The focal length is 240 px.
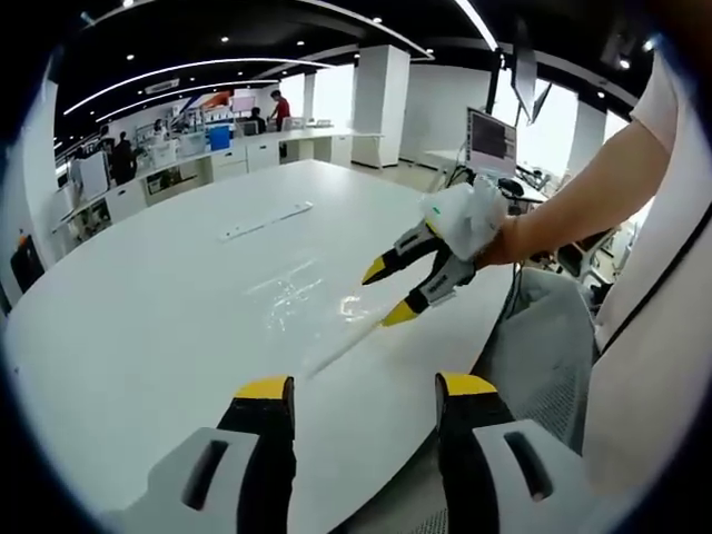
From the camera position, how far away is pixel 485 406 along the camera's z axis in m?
0.063

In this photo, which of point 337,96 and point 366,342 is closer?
point 366,342

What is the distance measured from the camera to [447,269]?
253 millimetres

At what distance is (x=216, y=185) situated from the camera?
872 millimetres

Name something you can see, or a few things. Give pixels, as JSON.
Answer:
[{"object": "white table", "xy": [145, 323]}]

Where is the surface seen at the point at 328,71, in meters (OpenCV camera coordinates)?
(-0.814, -4.847, 4.299)

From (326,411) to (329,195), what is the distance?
27.49 inches

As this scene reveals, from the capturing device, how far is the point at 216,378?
0.246 meters

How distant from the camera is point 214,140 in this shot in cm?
191.8

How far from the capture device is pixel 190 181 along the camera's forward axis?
11.708 feet

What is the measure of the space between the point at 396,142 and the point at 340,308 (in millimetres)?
4650

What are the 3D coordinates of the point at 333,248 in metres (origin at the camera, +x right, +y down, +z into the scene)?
(-0.063, -0.041, 0.520)

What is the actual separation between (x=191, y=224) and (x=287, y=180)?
45.9 cm

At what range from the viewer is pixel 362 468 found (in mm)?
184

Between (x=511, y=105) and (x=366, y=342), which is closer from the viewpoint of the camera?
(x=366, y=342)

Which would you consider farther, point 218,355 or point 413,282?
point 413,282

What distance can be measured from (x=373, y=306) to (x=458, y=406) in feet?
1.061

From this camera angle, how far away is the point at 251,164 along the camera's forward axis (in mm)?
2222
